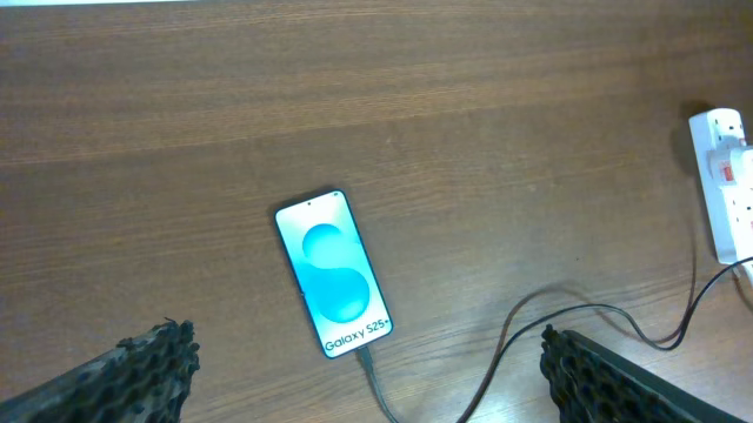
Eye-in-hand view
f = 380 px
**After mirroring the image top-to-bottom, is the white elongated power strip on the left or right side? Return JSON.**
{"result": "right"}

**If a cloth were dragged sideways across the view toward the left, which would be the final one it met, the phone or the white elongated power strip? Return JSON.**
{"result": "the phone"}

